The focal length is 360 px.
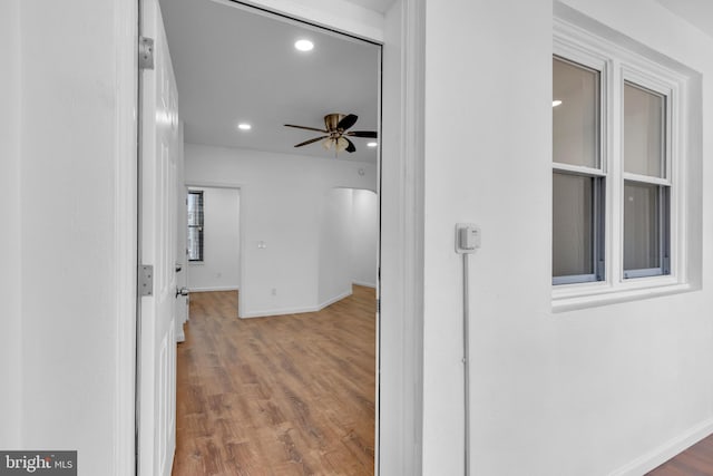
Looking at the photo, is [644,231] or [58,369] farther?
[644,231]

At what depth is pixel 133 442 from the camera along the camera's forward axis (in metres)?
1.02

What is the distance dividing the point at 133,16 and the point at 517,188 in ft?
4.77

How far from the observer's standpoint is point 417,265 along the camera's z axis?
1.31m

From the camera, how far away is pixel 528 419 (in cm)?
152

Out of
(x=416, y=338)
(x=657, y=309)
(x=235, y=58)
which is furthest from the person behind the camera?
(x=235, y=58)

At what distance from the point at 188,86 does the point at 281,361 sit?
2828mm

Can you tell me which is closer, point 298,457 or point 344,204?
point 298,457

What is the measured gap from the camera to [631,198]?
7.33 ft

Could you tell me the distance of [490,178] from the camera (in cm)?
143

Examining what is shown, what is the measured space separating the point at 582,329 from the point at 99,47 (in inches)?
84.3

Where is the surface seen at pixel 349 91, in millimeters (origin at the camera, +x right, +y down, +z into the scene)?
(-69, -1399, 3408)

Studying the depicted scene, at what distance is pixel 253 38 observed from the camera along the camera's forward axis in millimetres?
2447

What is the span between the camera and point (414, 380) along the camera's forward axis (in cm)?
132

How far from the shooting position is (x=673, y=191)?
2.34 meters

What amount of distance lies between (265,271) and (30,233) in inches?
197

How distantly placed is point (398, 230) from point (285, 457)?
1626mm

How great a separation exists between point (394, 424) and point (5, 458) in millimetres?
1133

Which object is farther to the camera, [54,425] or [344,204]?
[344,204]

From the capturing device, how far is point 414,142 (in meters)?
1.32

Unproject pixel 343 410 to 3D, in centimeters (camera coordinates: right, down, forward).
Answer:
(-10, 129, 266)

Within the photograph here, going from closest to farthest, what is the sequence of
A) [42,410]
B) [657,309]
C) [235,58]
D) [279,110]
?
[42,410], [657,309], [235,58], [279,110]

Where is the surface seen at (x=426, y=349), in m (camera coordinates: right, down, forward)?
(0.25, 0.40, 1.29)
